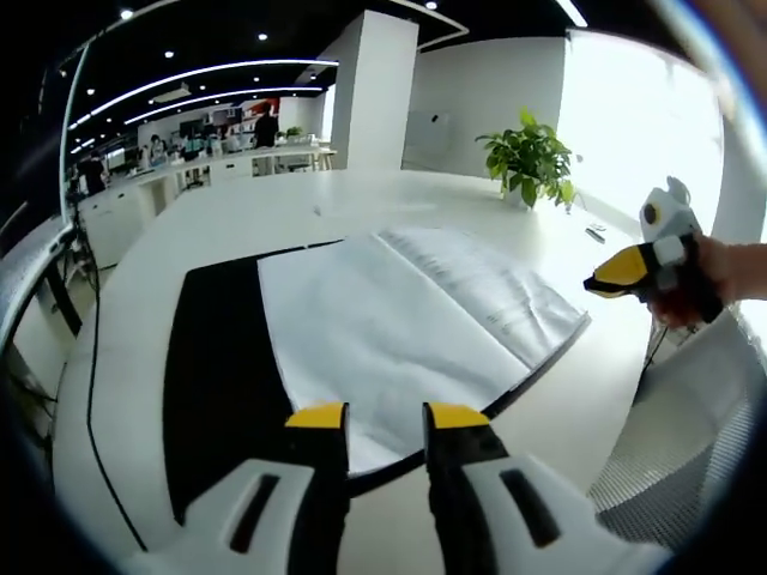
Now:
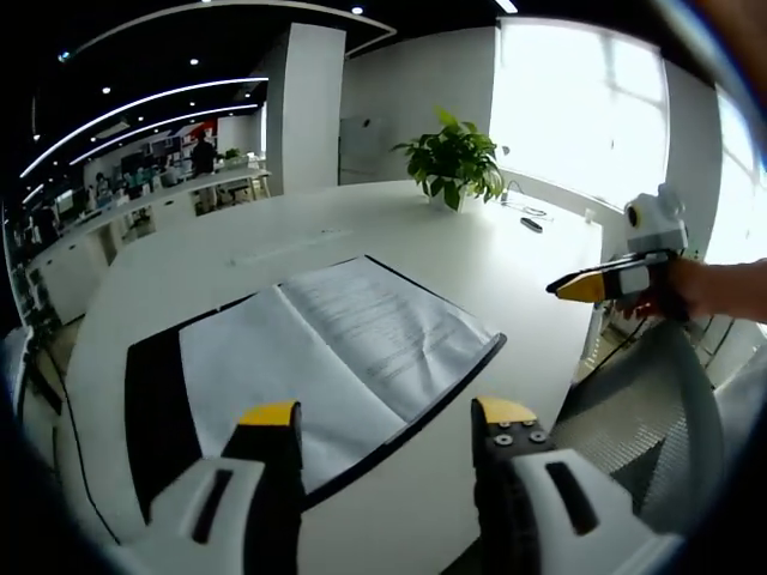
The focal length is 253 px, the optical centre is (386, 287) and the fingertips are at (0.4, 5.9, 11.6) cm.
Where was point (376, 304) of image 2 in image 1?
[481, 265]
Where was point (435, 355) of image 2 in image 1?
[541, 316]
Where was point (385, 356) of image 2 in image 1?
[499, 308]
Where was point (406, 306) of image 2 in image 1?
[509, 272]
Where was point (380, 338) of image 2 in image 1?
[491, 293]
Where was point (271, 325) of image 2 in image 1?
[373, 265]
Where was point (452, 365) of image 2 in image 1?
[558, 327]
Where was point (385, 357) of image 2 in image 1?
[499, 309]
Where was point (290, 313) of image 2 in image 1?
[396, 258]
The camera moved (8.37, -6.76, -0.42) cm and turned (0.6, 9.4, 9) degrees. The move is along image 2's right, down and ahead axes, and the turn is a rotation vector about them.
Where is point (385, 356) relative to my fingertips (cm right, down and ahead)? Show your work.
In image 1: (499, 308)
Lens distortion: too large to triangulate
Depth by eye ≈ 27.6 cm
Right of the camera ≈ -0.1 cm
Down from the camera ≈ 7.7 cm
Offset = (right, down, depth) - fingertips = (-0.1, 7.7, 27.6) - (0.4, 5.9, 11.6) = (-0.5, 1.8, 16.0) cm
Between the fingers? no
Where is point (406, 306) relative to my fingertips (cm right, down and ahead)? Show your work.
In image 1: (509, 272)
Lens distortion: too large to triangulate
Depth by eye ≈ 35.9 cm
Right of the camera = (x - centre x) * depth / focal length = (406 - 386) * 35.9 / 253 = 2.8 cm
Down from the camera = (y - centre y) * depth / focal length = (306 - 287) * 35.9 / 253 = 2.7 cm
Offset = (right, down, depth) - fingertips = (2.8, 2.7, 35.9) - (0.4, 5.9, 11.6) = (2.4, -3.2, 24.3) cm
Between the fingers? no
